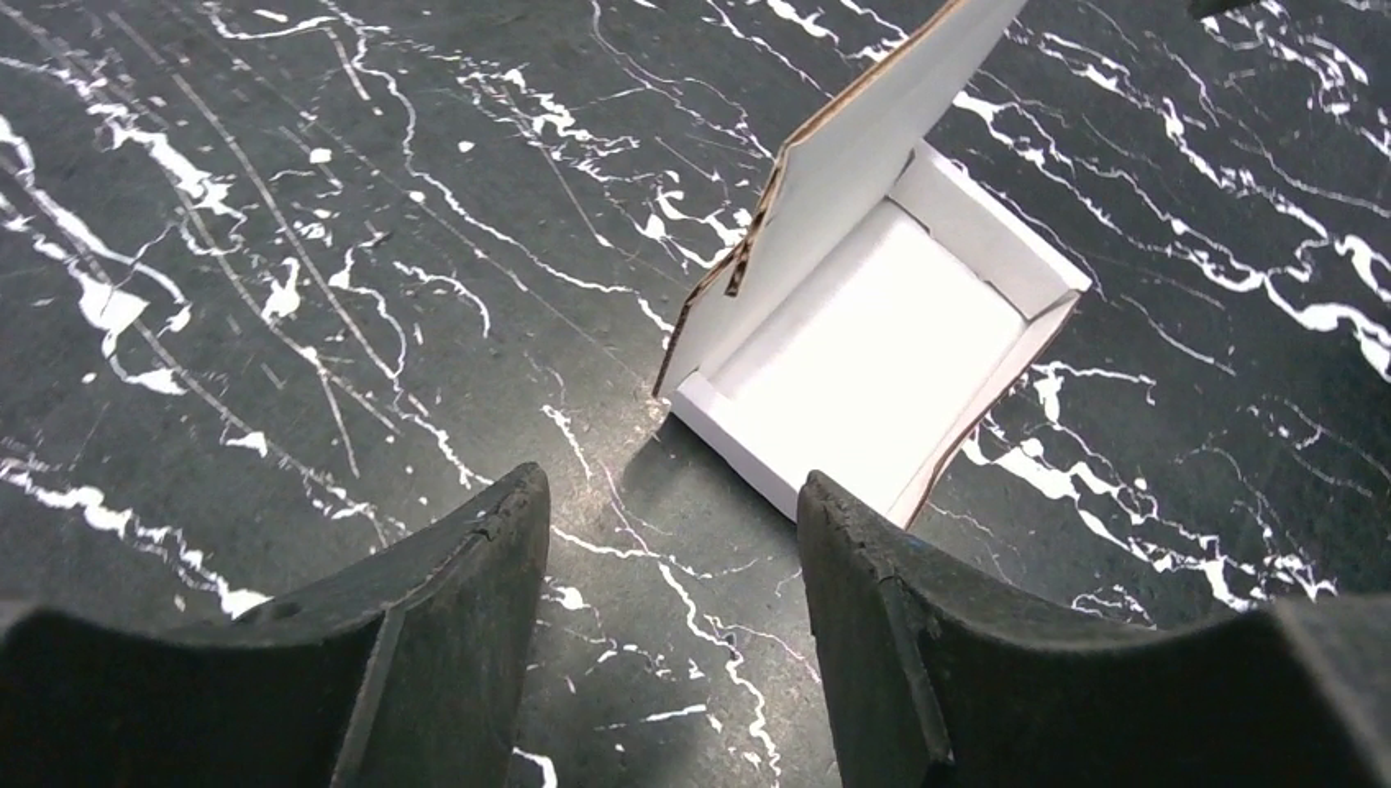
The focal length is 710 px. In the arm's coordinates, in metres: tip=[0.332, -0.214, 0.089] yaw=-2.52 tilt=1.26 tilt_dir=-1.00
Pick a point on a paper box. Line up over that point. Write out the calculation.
Paper box: at (886, 299)
Going straight down, the gripper lands at: (632, 546)
Gap right in the image ≈ 0.091 m
Gap up in the image ≈ 0.092 m
Image right, in the arm's axes = (cos(yaw), sin(yaw)) = (cos(-2.52), sin(-2.52)) = (-0.813, -0.582)
Image up, in the arm's axes = (-sin(yaw), cos(yaw)) = (0.582, -0.813)
Move = gap right · image right + gap up · image up = 0.091 · (-0.813, -0.582) + 0.092 · (0.582, -0.813) = (-0.020, -0.128) m
Goal = tip + move = (0.332, -0.214) + (-0.020, -0.128) = (0.312, -0.342) m
Distance to move = √((-0.020)² + (-0.128)²) = 0.130 m
Lined up before the move (within 0.02 m)? 0.130 ≥ 0.02, so no
